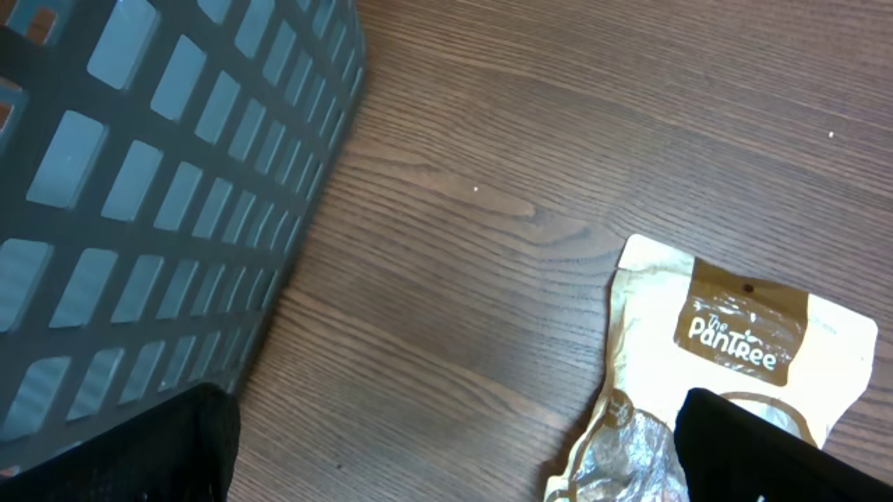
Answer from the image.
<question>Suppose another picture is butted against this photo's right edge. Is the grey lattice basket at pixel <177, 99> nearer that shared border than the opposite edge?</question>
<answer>No.</answer>
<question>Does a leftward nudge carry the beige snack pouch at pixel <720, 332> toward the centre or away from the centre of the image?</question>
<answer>Toward the centre.</answer>
